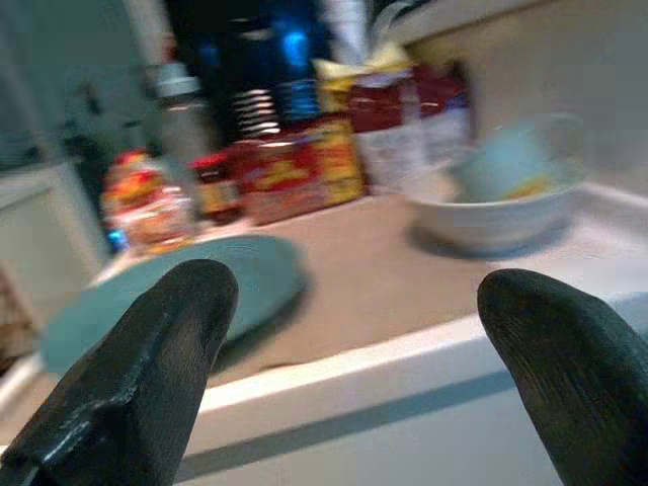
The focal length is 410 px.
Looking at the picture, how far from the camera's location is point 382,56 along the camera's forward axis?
0.68m

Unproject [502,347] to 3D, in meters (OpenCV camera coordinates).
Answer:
(0.041, 0.025, 0.096)

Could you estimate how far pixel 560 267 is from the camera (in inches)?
12.66

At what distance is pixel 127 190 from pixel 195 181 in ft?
0.33

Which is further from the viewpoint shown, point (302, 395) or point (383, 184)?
point (383, 184)

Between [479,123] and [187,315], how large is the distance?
544 millimetres

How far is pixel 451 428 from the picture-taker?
0.31m

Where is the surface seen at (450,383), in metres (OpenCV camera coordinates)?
(0.084, 0.096, 0.282)

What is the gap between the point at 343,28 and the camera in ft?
2.31

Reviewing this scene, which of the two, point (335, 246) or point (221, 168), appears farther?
point (221, 168)

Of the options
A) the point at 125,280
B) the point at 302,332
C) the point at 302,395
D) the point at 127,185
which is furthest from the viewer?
the point at 127,185

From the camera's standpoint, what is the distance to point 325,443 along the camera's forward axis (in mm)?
292

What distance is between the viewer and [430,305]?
0.32 metres

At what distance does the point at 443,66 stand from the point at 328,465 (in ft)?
1.68

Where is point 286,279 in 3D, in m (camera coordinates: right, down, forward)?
(-0.035, 0.032, 0.350)

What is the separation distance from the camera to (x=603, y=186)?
13.90 inches

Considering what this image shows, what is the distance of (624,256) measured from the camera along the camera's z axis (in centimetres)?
31.6

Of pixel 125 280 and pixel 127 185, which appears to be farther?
pixel 127 185

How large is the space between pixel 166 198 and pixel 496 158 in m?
0.40

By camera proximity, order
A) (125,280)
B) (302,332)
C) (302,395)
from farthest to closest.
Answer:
1. (125,280)
2. (302,332)
3. (302,395)

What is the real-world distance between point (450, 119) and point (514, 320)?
19.67 inches

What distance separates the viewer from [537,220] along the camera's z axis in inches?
12.62

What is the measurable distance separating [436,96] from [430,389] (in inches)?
15.42
